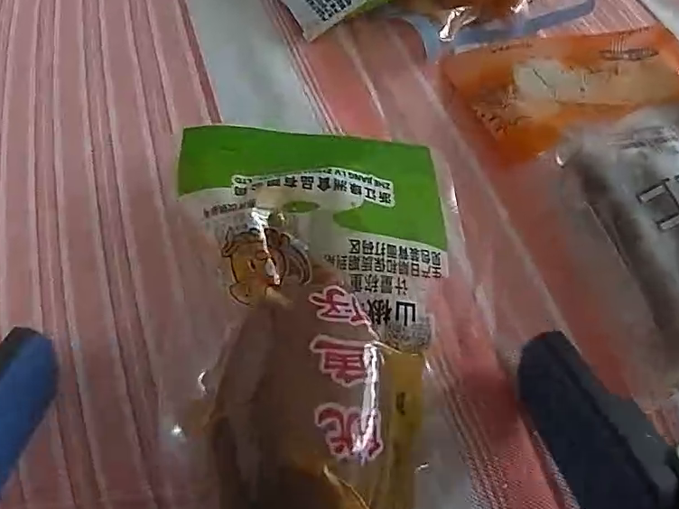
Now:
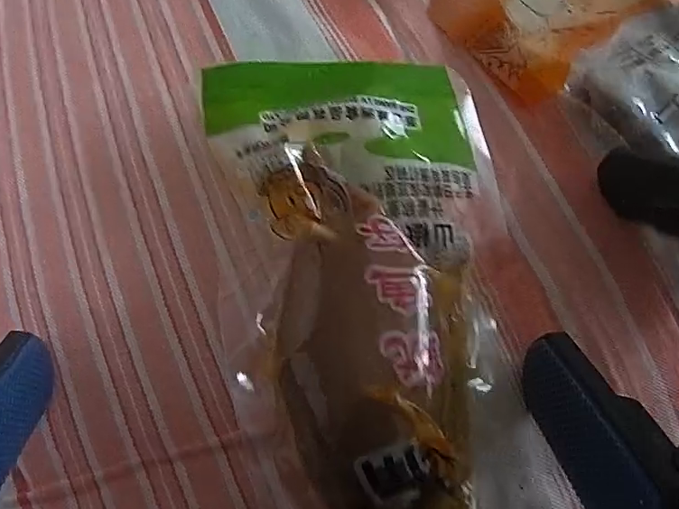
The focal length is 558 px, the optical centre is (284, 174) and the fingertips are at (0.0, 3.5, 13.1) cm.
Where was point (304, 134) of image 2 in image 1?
[273, 201]
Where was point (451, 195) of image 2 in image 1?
[418, 274]
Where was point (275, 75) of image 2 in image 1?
[253, 141]
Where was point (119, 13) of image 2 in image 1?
[119, 68]
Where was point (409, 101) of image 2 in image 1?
[386, 177]
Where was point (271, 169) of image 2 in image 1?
[236, 232]
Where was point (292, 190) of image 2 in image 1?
[253, 255]
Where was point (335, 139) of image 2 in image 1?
[304, 208]
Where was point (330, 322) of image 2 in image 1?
[272, 386]
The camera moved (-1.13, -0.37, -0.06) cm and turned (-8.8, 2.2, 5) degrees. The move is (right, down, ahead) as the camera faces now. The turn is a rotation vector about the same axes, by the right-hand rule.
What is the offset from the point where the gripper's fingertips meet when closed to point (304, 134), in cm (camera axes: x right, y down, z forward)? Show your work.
Match in image 1: (273, 201)
Lens distortion: small
Without the rotation = (273, 201) rotated by (8.8, -2.2, -5) degrees = (250, 117)
Parallax in x = 250 − 304 = -54 px
Pixels from centre = 250 − 284 = -34 px
Depth = (focal length × move right − pixels from centre × move ahead) ÷ parallax = (558 × (-1.13) − (-34) × (-0.06)) ÷ (-54) = (-630.54 − 2.04) ÷ (-54) = -632.58 ÷ (-54) = 11.7 cm
Right of the camera = (x − centre x) × depth ÷ focal length = (304 − 284) × 11.7 ÷ 558 = 0.4 cm
Down from the camera = (y − centre y) × depth ÷ focal length = (134 − 174) × 11.7 ÷ 558 = -0.8 cm
From the fingertips = (right, down, depth) − fingertips = (0.4, -0.8, 11.7) − (0.0, 3.5, 13.1) = (0.4, -4.3, -1.4) cm
Between the fingers? no
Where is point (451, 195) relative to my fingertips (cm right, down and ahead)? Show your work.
Match in image 1: (418, 274)
Lens distortion: small
Without the rotation = (418, 274) rotated by (8.8, -2.2, -5) degrees = (398, 176)
Parallax in x = 398 − 451 = -53 px
Pixels from centre = 398 − 284 = 114 px
Depth = (focal length × move right − pixels from centre × move ahead) ÷ parallax = (558 × (-1.13) − 114 × (-0.06)) ÷ (-53) = (-630.54 − (-6.84)) ÷ (-53) = -623.7 ÷ (-53) = 11.8 cm
Right of the camera = (x − centre x) × depth ÷ focal length = (451 − 284) × 11.8 ÷ 558 = 3.5 cm
Down from the camera = (y − centre y) × depth ÷ focal length = (195 − 174) × 11.8 ÷ 558 = 0.4 cm
From the fingertips = (right, down, depth) − fingertips = (3.5, 0.4, 11.8) − (0.0, 3.5, 13.1) = (3.5, -3.1, -1.3) cm
Between the fingers? no
